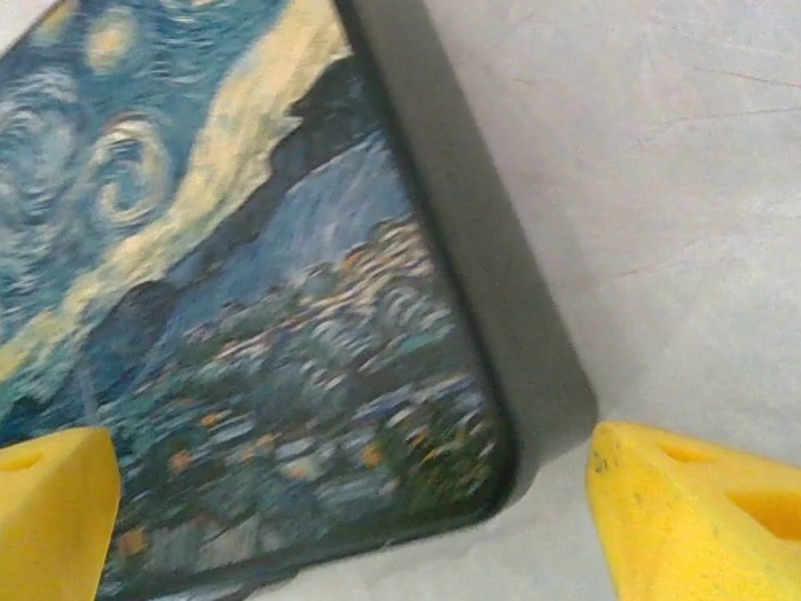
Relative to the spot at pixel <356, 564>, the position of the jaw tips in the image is higher.
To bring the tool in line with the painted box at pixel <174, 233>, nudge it left.
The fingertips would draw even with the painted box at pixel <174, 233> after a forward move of 7.1 cm.
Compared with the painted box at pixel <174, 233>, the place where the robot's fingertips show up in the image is lower.
